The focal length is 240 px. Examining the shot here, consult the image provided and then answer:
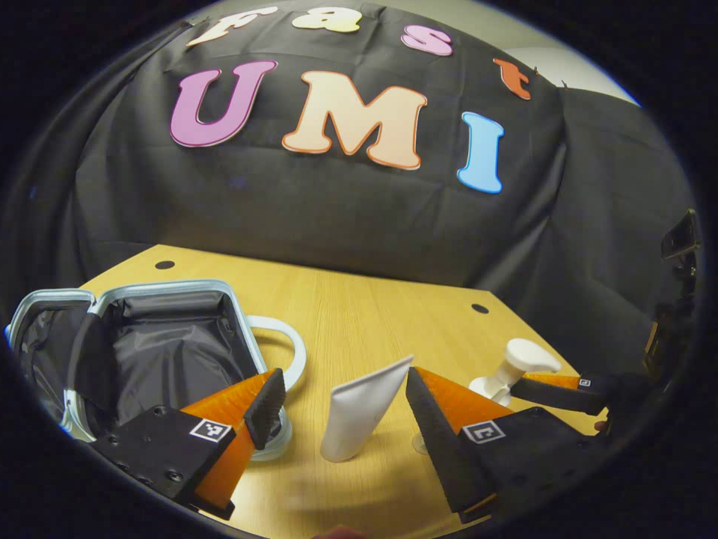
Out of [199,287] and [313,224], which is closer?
[199,287]

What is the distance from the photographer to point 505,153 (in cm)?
55.9

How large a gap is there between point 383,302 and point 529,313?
0.664m

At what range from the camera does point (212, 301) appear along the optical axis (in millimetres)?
327

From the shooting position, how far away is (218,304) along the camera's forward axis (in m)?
0.331

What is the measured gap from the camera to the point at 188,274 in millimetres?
451

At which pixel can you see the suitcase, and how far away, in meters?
[162,352], 0.226 meters

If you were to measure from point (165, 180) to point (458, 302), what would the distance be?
90.9 cm

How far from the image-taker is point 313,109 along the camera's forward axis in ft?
1.498

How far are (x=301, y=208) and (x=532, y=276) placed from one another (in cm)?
84.0

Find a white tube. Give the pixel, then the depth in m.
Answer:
(360,408), 0.124 m

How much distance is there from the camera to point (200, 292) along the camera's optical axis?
1.062ft

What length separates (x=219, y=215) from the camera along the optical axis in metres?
0.536

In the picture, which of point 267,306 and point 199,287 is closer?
point 199,287

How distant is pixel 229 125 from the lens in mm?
428

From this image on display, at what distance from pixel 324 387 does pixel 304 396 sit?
3.0 cm

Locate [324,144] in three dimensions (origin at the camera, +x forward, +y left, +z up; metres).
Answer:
(0.498, 0.080, 0.342)

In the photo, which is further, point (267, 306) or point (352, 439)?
point (267, 306)

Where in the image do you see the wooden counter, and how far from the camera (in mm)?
(387, 314), 482 mm

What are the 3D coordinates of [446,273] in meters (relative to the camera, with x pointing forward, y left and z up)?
(0.680, -0.260, -0.013)
